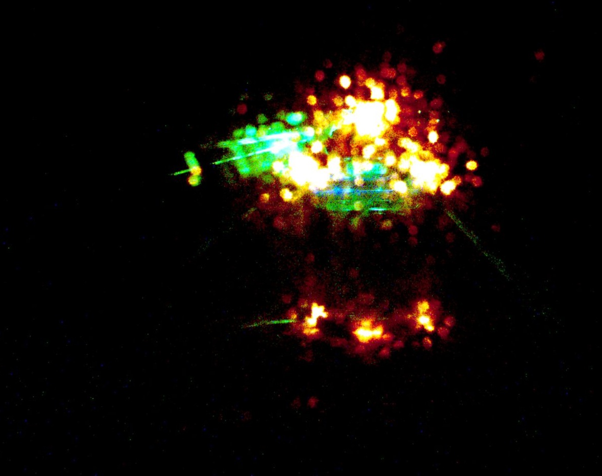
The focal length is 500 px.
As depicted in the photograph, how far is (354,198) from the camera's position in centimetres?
647

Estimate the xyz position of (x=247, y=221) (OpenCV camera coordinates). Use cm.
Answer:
(-85, -26, 826)

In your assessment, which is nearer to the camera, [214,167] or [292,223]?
[292,223]

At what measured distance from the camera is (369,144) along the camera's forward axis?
6.38 m

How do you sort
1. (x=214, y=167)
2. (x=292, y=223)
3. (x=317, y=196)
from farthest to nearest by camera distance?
(x=214, y=167), (x=292, y=223), (x=317, y=196)

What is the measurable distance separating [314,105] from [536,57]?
71.2 feet

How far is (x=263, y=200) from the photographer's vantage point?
10.3 metres

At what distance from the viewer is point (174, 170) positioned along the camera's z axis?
15881 millimetres

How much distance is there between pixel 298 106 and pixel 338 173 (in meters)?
1.02

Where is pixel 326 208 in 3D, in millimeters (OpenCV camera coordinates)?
(323, -368, 6611)

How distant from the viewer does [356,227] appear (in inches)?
257

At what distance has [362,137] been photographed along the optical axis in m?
6.37

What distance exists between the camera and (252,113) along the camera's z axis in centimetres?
2980

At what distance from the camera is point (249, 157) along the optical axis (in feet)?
85.9

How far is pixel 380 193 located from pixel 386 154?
1.67 feet

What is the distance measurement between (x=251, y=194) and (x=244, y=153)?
14200 millimetres

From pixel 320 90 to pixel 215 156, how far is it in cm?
1498

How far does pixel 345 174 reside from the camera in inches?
255

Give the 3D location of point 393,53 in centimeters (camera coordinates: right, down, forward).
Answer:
(115, -225, 591)

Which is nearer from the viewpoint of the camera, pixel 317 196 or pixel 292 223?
pixel 317 196

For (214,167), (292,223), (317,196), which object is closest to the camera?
(317,196)

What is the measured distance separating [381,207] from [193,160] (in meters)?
14.7
